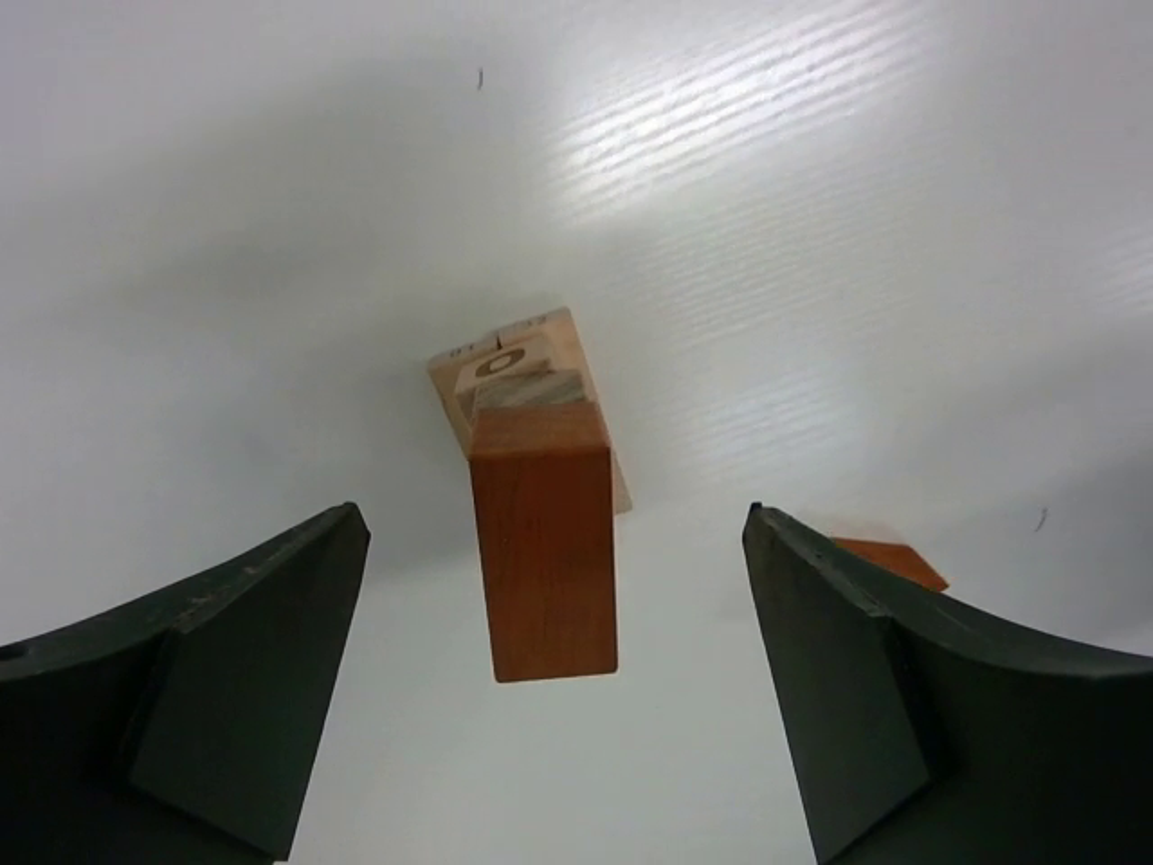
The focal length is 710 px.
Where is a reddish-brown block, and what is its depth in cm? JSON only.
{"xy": [537, 458], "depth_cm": 14.5}
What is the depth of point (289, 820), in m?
0.113
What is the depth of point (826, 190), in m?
0.230
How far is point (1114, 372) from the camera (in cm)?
26.3
